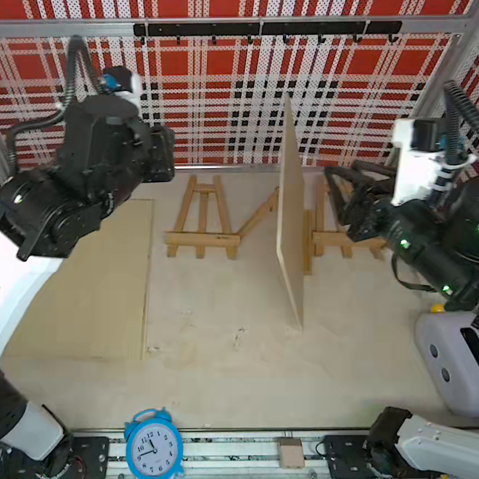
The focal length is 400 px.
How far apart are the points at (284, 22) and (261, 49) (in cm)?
8.7
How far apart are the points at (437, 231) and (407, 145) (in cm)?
10.1
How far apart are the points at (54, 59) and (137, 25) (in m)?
0.239
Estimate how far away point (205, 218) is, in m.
1.122
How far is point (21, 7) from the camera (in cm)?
88.8
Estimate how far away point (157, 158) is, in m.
0.506
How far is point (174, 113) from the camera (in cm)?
113.3
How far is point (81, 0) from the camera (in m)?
0.882
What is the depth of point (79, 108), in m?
0.380
